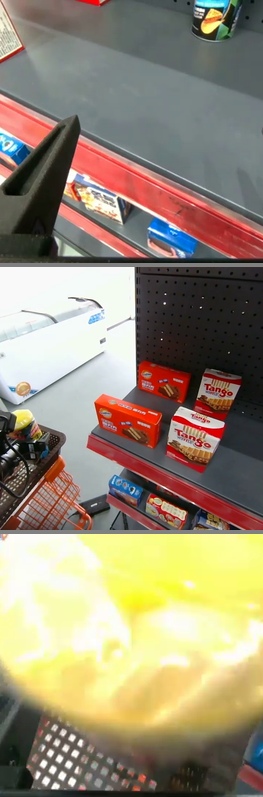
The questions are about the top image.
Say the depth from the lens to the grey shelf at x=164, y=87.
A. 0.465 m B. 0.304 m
B.
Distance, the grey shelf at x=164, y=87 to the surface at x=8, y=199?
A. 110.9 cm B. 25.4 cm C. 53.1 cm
B.
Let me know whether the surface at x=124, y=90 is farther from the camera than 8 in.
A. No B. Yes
B.
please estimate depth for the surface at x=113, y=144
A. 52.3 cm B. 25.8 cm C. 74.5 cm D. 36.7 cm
B.
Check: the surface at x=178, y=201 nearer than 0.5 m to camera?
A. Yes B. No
A.
